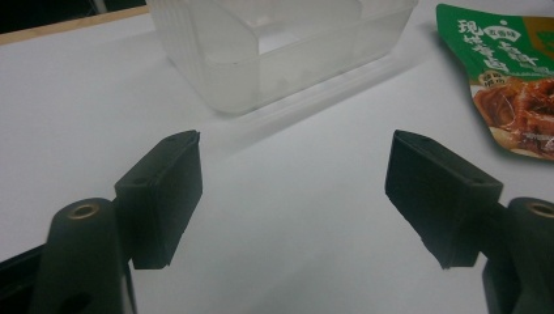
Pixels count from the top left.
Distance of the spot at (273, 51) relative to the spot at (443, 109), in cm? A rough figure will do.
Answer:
16
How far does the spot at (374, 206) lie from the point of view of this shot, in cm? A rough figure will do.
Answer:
18
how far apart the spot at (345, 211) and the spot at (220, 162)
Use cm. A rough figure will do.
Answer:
9
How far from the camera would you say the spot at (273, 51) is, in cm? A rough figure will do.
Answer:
20
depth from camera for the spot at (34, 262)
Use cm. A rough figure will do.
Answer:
6
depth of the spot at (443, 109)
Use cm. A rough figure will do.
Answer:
25
